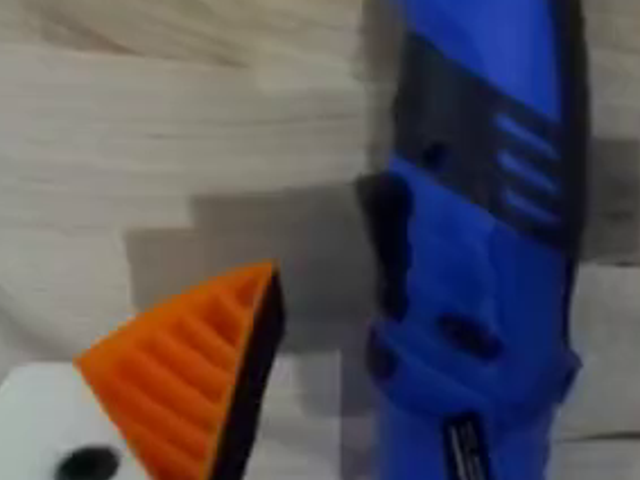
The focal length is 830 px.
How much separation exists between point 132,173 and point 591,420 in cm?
15.1

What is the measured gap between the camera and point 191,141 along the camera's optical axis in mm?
210

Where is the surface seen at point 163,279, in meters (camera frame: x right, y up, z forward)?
(-0.039, -0.010, 0.224)

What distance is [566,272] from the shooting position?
0.191 metres

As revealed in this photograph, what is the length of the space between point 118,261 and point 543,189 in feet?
0.359

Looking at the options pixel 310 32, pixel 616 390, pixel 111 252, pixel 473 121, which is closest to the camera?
pixel 473 121

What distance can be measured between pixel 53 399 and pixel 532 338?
4.07 inches

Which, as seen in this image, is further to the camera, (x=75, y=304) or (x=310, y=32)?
(x=75, y=304)

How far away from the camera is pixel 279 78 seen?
20.4 centimetres

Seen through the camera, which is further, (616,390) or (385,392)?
(616,390)

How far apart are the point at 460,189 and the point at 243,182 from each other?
0.199 feet

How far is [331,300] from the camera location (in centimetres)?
22.7

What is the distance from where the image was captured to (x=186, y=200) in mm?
216

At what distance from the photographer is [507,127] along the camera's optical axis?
0.568 feet

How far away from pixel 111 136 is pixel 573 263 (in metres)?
0.115

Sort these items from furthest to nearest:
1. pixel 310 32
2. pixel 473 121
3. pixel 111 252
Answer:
pixel 111 252, pixel 310 32, pixel 473 121

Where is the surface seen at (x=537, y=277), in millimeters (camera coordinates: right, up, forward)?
(50, -9, 186)

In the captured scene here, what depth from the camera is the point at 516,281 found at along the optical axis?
185 mm

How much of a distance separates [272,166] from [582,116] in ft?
0.256

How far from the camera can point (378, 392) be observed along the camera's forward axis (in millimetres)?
205

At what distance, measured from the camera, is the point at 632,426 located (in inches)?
9.72

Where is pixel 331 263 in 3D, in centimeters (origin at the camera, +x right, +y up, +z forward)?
(0.3, -0.6, 22.3)
